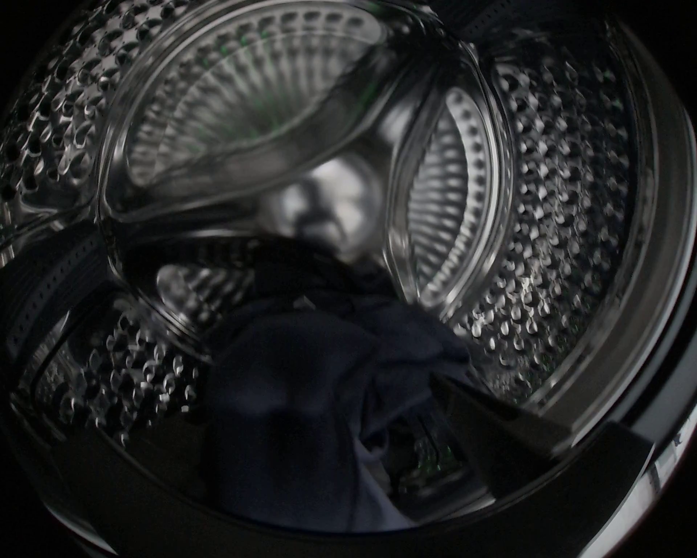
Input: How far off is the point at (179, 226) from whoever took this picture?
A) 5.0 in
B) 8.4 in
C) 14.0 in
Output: A)
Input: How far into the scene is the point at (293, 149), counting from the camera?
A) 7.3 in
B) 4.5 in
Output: B)
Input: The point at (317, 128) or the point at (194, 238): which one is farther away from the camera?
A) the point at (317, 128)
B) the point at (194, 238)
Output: B)
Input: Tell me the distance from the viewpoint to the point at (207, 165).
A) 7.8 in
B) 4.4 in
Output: B)
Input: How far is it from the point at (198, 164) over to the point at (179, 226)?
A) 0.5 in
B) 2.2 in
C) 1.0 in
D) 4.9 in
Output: B)
